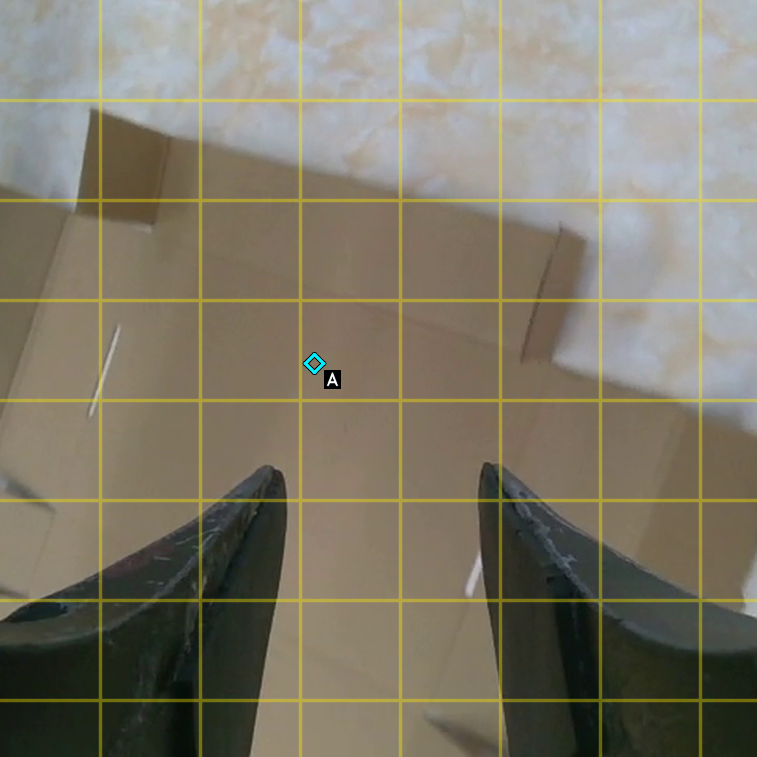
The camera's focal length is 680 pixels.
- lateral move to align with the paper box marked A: Left by 1.6 inches
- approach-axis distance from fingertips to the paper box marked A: 6.6 inches
